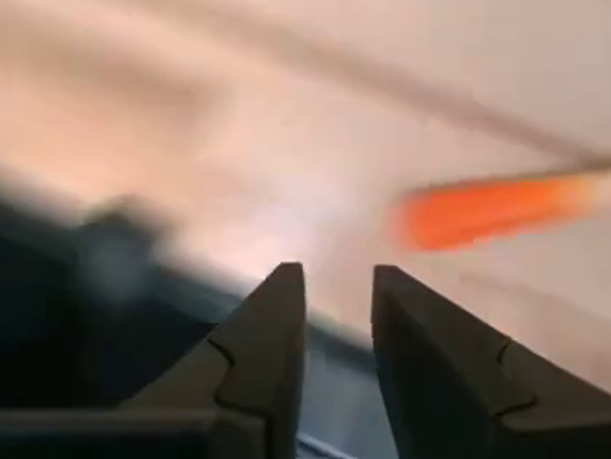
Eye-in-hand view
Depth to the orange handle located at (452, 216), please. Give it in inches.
7.5
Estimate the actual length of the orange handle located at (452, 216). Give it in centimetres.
5.7
